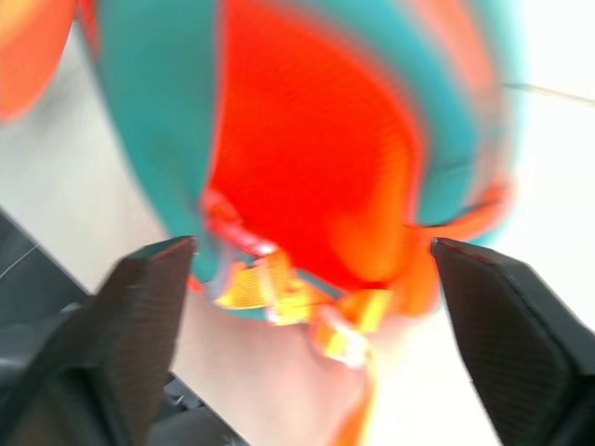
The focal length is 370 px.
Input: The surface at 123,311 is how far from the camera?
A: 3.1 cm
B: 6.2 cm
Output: B: 6.2 cm
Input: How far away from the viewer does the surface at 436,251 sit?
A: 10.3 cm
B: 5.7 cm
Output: A: 10.3 cm
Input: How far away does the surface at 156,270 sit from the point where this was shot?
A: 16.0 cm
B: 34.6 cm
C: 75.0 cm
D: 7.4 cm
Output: D: 7.4 cm
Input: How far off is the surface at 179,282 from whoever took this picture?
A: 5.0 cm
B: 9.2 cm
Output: B: 9.2 cm
